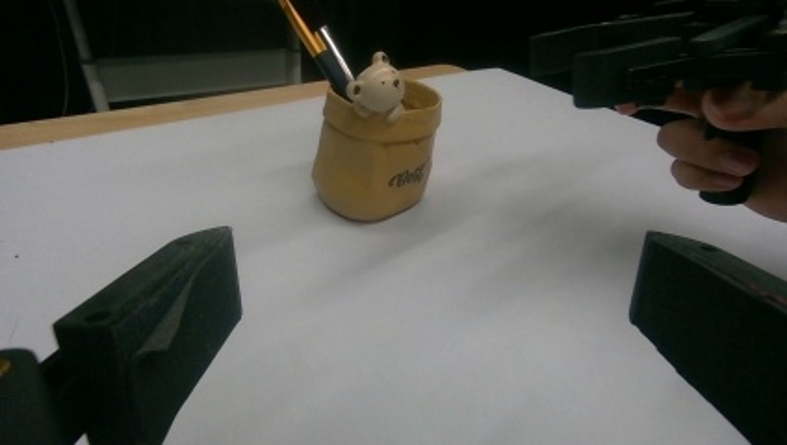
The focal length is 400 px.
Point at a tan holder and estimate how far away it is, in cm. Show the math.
Location: (372, 162)
Endpoints: (320, 138), (431, 158)
Size in the image = √((431 - 320)² + (158 - 138)²) = 113 px
Real size ≈ 7.5 cm
Depth = focal length × real size / size in the image = 400 × 7.5 / 113 = 26.5 cm
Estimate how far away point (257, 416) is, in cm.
16.1
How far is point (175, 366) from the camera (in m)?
0.06
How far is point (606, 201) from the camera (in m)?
0.34
